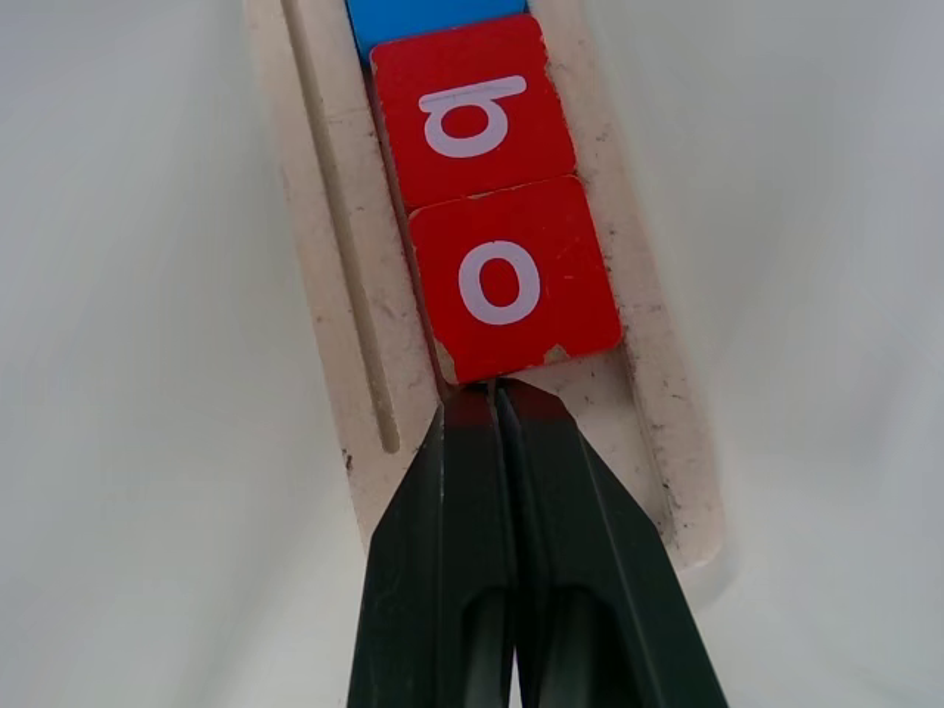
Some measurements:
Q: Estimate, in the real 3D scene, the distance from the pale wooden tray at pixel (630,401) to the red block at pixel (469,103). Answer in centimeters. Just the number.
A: 5.8
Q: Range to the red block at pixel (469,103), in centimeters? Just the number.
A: 9.7
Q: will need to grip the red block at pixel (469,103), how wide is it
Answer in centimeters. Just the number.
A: 2.9
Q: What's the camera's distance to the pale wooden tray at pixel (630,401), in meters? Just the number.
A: 0.104
